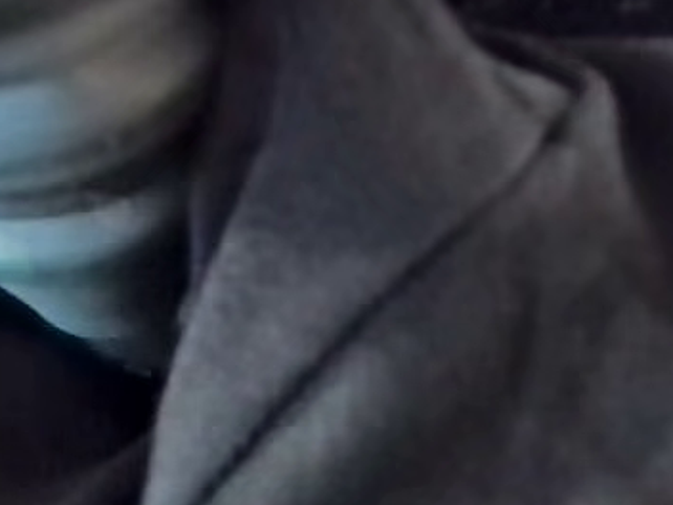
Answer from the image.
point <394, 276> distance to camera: 6.1 cm
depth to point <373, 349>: 5.2 cm
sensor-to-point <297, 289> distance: 5.3 cm
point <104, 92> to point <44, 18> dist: 0.7 cm
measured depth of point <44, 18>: 4.7 cm
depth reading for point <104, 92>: 5.2 cm
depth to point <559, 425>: 4.6 cm
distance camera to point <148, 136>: 5.8 cm
